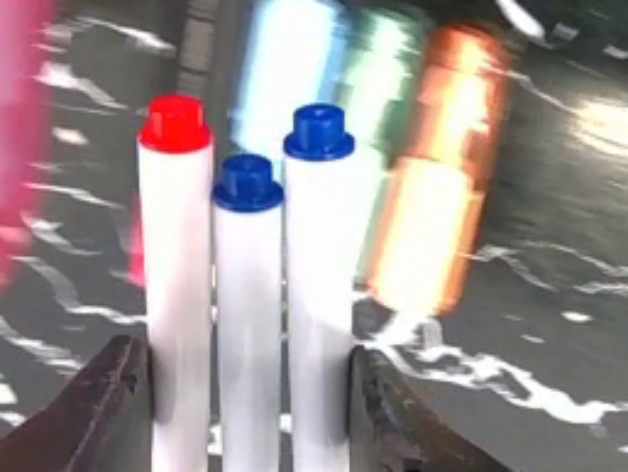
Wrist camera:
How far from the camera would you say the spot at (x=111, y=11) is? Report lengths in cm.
about 30 centimeters

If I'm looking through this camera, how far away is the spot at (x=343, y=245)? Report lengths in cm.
about 13 centimeters

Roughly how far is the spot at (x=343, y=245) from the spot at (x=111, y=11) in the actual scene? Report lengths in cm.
about 20 centimeters

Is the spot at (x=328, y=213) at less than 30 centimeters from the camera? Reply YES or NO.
YES

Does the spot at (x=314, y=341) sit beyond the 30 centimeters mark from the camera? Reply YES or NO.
NO

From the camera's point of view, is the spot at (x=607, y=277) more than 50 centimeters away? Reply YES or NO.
NO

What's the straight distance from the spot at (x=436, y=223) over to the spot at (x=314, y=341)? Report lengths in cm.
about 14 centimeters

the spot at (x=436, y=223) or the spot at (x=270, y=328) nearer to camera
the spot at (x=270, y=328)

